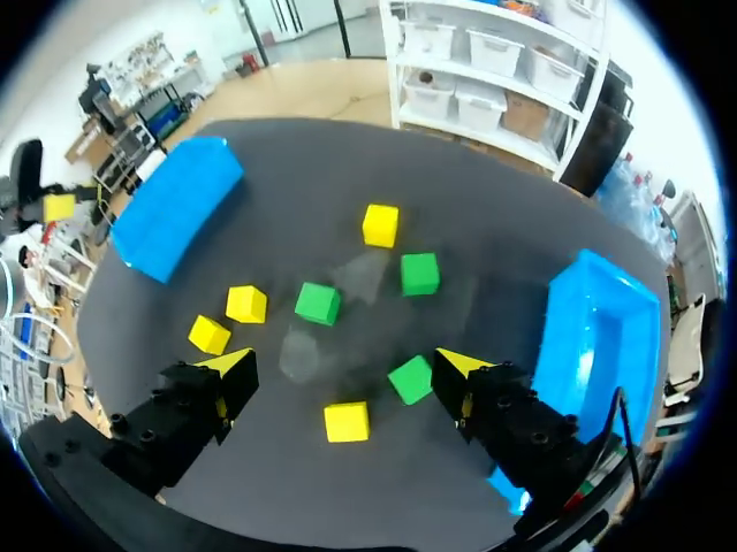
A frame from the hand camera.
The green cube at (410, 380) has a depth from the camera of 164 millimetres.
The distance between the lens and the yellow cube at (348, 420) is 157 millimetres.
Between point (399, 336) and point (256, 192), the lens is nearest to point (399, 336).
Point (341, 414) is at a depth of 160 millimetres.
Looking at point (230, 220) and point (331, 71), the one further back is point (331, 71).
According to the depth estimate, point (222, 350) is 222 millimetres from the camera.
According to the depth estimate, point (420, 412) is 177 millimetres from the camera.
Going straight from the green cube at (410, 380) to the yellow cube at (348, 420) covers 56 millimetres.
